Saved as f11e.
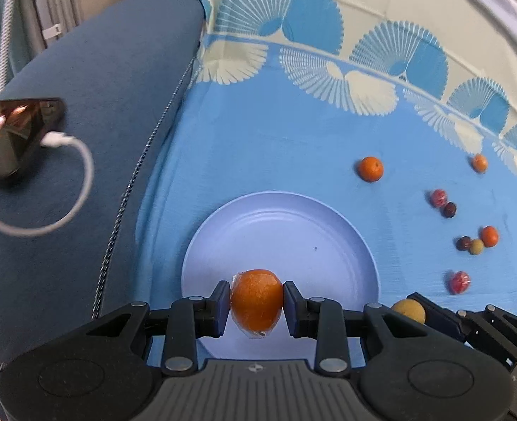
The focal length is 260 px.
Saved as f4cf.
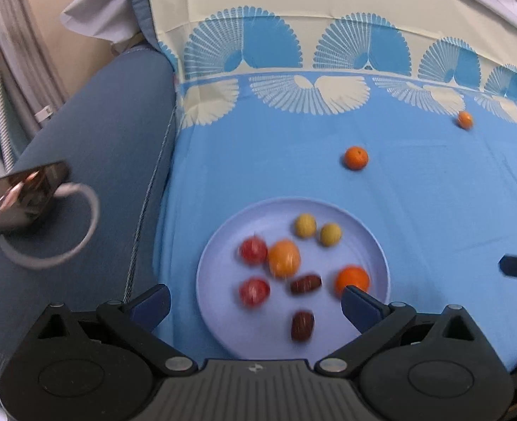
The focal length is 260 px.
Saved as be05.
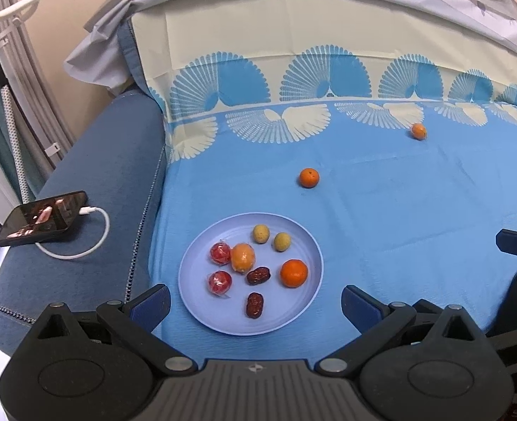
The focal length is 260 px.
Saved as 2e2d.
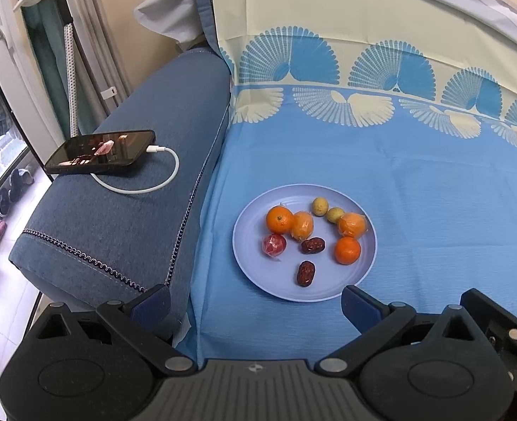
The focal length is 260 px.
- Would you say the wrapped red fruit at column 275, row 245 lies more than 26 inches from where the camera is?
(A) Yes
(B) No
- (B)
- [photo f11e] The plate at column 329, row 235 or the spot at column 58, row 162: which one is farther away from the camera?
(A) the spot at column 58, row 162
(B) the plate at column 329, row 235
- (B)
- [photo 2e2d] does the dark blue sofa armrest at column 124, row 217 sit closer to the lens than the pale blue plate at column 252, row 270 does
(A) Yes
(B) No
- (A)
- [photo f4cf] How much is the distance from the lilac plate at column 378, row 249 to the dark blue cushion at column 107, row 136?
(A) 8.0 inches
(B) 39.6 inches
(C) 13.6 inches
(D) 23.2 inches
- (C)
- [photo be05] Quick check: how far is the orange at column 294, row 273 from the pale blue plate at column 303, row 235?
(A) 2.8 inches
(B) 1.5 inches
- (A)
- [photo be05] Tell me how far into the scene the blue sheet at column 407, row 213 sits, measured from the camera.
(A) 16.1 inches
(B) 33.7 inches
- (A)
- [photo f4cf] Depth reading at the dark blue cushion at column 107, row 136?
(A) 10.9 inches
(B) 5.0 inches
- (A)
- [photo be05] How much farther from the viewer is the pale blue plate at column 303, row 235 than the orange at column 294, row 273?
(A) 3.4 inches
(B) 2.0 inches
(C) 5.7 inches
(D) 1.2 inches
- (B)
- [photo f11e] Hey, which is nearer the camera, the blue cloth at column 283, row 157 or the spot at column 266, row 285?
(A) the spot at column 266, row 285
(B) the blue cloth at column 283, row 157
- (A)
